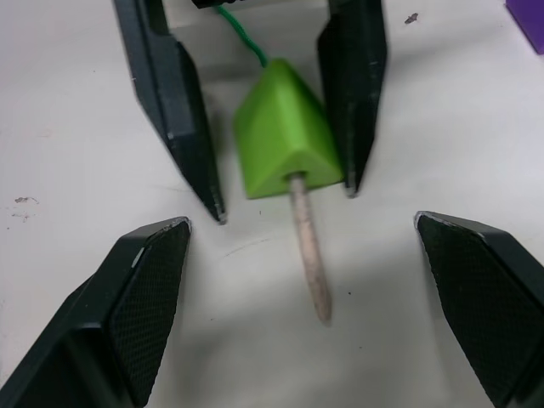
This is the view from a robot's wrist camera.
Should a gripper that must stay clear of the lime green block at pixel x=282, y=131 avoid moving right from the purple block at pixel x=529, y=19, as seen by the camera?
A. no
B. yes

A

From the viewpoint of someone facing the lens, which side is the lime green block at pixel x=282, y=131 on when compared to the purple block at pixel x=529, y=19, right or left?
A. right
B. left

A

